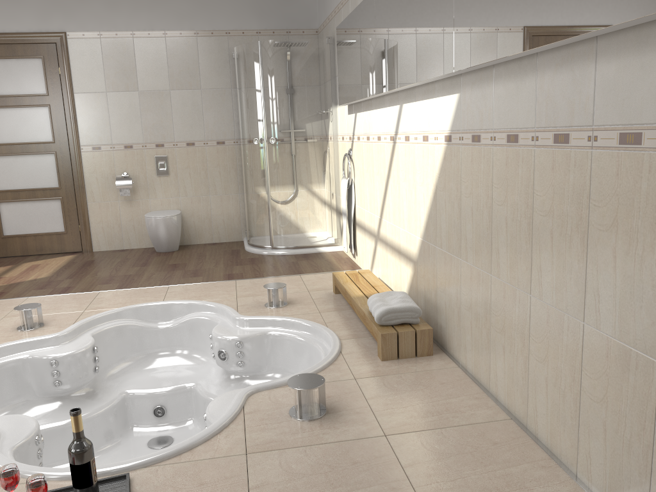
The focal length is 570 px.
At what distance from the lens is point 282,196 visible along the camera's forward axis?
17.0 ft

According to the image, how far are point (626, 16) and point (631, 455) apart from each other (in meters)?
1.10

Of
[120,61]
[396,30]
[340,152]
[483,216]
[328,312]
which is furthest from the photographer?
[120,61]

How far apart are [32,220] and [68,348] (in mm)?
3000

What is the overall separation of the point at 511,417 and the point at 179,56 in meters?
4.80

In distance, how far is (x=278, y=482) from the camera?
1.81m

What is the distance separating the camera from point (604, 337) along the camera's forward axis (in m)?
1.58

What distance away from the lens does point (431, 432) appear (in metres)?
2.07

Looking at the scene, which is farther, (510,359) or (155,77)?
(155,77)

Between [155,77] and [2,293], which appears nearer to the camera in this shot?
[2,293]

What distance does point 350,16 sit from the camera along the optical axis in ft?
13.0

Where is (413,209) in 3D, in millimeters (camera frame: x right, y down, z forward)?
(476, -205, 3165)

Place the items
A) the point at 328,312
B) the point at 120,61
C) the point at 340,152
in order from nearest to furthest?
the point at 328,312 < the point at 340,152 < the point at 120,61

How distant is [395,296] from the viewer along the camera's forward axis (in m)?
3.02

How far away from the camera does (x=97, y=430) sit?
320 cm

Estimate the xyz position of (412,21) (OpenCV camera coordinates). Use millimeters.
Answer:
(402, -1071, 2709)

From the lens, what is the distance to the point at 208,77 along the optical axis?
18.7 ft

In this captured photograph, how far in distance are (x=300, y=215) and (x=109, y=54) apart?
2454mm

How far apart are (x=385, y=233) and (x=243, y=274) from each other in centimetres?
136

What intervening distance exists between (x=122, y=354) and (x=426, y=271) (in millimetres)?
2051

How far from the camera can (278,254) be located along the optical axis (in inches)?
207

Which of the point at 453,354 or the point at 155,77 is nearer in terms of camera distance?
the point at 453,354

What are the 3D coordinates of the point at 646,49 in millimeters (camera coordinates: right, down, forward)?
(754, -466, 1347)
